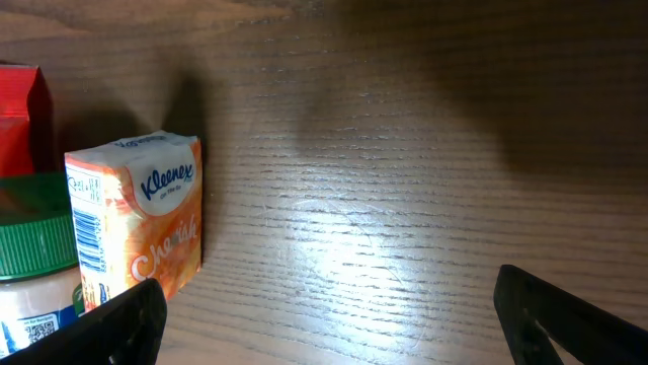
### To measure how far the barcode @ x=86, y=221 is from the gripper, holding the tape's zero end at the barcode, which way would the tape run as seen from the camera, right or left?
right

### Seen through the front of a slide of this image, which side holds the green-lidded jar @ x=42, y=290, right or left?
left

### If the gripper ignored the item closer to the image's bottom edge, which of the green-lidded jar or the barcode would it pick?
the barcode

